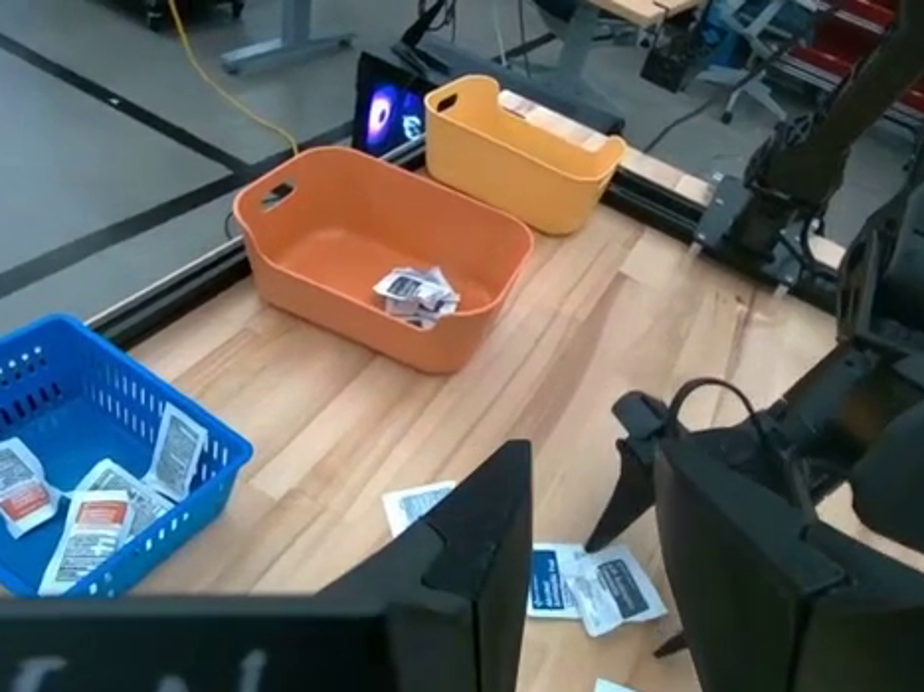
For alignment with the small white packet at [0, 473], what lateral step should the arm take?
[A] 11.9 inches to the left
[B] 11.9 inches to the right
A
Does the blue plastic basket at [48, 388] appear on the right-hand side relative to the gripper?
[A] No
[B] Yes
A
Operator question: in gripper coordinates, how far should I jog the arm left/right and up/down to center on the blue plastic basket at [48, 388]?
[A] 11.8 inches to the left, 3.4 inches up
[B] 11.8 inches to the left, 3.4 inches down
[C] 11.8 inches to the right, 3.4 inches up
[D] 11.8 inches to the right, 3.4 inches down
B
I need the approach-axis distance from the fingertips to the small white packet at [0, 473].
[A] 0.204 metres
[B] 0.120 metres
A
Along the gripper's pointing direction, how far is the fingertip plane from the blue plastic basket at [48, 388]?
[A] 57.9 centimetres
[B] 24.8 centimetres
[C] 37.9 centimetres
B
